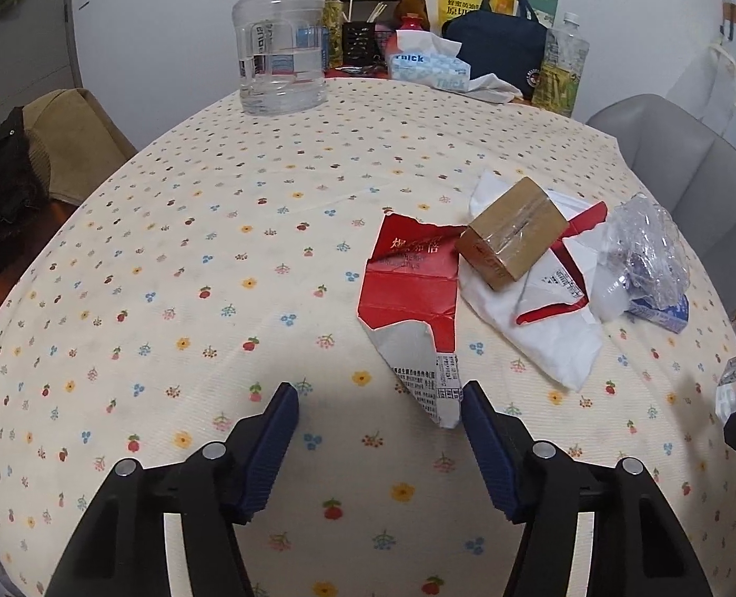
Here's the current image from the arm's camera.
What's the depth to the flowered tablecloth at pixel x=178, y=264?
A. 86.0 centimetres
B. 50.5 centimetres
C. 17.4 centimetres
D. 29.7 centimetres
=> C.
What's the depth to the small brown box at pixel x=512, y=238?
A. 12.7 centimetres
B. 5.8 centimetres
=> A.
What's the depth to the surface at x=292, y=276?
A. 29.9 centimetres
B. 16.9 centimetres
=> B.
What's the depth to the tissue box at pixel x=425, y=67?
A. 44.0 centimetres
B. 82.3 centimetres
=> A.
